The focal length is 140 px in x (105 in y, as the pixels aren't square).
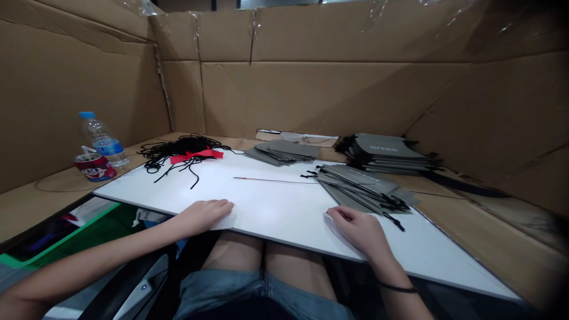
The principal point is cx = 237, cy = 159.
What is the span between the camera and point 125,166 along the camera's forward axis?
1.580 ft

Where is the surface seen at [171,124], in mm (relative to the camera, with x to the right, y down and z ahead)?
(-382, -271, 816)

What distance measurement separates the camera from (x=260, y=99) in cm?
63.9

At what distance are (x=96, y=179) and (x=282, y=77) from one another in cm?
79.7

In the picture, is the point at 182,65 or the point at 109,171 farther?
the point at 182,65

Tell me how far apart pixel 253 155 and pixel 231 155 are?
93 millimetres

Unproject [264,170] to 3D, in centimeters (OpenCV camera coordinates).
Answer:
(9.8, 5.2, 49.7)

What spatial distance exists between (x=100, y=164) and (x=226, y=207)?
37.7 cm

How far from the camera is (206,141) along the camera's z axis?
0.71 m

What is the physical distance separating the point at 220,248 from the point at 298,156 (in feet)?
1.55

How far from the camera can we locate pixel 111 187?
384 mm

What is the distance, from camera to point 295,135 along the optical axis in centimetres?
75.0

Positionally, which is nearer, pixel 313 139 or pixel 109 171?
pixel 109 171

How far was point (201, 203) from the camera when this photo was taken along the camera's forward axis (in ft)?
0.94

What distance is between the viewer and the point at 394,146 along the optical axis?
0.57m

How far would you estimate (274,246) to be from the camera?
1.246 ft

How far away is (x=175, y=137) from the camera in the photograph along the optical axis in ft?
2.48

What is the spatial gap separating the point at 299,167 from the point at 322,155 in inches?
7.47

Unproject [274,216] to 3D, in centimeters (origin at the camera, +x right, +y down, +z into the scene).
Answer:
(8.6, 17.5, 32.4)

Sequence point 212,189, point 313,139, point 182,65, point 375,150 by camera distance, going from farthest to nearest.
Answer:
point 313,139 → point 182,65 → point 375,150 → point 212,189

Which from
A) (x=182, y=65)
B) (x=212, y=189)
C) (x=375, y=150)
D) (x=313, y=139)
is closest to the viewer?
(x=212, y=189)

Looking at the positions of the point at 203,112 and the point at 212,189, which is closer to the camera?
the point at 212,189

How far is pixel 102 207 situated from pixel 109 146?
19.63 inches
